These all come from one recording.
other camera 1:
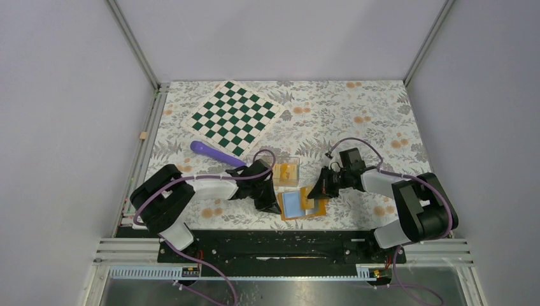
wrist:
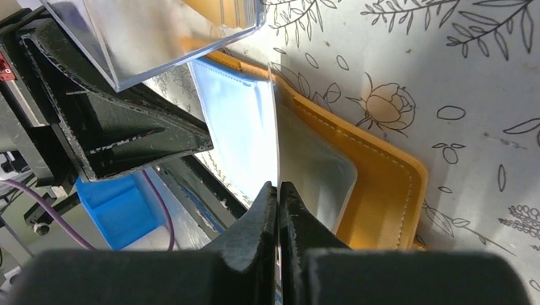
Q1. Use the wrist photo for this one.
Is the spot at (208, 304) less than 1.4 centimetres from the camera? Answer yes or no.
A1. no

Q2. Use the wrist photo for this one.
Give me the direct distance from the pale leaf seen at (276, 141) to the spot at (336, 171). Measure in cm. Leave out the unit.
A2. 4.0

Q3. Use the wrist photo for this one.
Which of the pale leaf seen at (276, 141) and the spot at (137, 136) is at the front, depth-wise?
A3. pale leaf seen at (276, 141)

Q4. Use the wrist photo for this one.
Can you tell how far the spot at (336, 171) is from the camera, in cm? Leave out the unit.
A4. 14.2

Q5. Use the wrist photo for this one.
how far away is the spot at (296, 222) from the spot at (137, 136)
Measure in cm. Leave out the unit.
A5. 16.1

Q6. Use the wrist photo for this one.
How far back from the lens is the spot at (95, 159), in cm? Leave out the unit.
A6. 22.4

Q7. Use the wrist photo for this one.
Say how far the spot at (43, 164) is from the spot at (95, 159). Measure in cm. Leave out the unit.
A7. 2.8

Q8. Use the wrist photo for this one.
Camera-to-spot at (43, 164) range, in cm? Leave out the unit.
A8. 20.5

